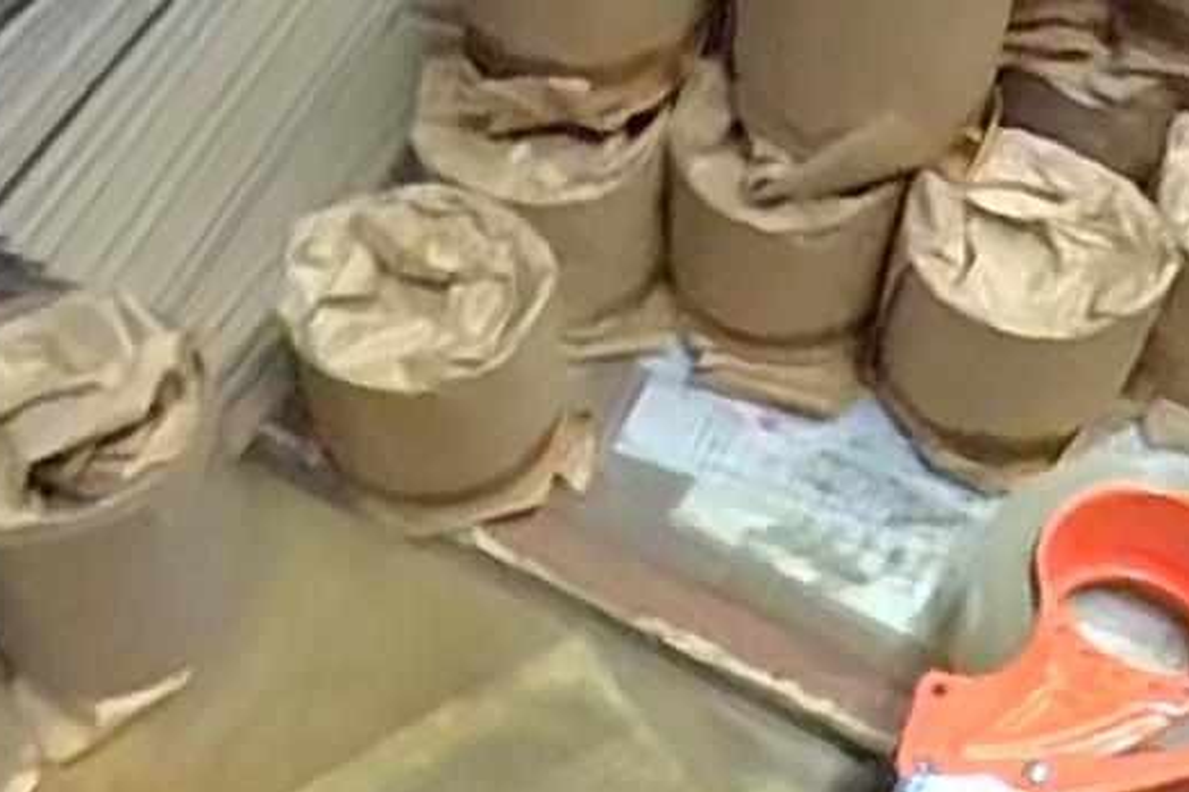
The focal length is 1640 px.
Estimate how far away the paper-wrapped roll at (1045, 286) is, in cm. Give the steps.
Opposite edges: (1075, 152), (938, 469)
Actual size ≈ 12.7 cm
Size in pixels = √((1075 - 938)² + (469 - 152)²) = 345 px
Depth = focal length · actual size / size in pixels = 1640 · 12.7 / 345 = 60.4 cm
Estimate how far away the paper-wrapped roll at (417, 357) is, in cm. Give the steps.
Opposite edges: (383, 189), (472, 526)
Actual size ≈ 12.5 cm
Size in pixels = √((472 - 383)² + (526 - 189)²) = 349 px
Depth = focal length · actual size / size in pixels = 1640 · 12.5 / 349 = 58.7 cm
